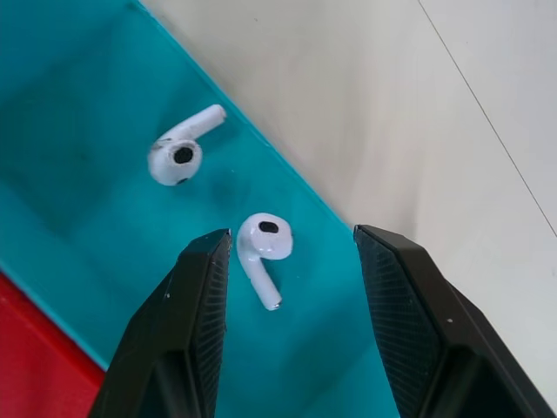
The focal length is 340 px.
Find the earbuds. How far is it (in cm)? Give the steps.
Pixel: (261, 243)
Endpoints: (255, 290), (270, 214)
Apparent span = sqrt((270 - 255)**2 + (290 - 214)**2) = 77 px
Real span ~ 3.3 cm
Distance = focal length * real span / apparent span = 340 * 3.3 / 77 = 14.6 cm
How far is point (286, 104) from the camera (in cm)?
16.7
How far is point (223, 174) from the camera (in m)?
0.150
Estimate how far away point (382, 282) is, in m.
0.081
